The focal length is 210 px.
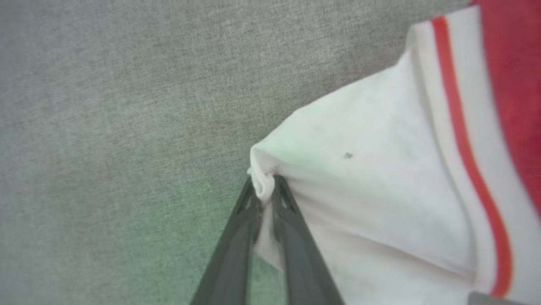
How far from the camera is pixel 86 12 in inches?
4.16

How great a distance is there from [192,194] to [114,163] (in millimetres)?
46

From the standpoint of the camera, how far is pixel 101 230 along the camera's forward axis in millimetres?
108

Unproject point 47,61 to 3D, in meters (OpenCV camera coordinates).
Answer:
(-0.126, -0.047, 0.108)

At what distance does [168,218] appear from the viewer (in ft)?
0.342

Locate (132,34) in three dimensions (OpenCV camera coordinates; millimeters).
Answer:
(-73, -59, 106)

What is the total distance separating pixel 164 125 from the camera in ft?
0.344

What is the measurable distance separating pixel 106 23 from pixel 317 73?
0.115m

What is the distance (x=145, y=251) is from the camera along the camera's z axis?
0.106 meters

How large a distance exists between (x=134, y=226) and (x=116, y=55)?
9.1cm

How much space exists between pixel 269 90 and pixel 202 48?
0.135 ft

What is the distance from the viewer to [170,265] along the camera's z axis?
0.105 meters

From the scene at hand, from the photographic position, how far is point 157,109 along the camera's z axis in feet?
0.346

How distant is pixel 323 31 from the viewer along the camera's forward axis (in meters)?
0.098

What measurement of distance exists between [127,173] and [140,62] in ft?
0.193

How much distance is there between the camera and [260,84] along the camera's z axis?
0.329 ft

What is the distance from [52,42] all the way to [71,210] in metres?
0.094

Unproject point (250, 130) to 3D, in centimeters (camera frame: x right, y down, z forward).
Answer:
(-1.0, -0.8, 10.0)
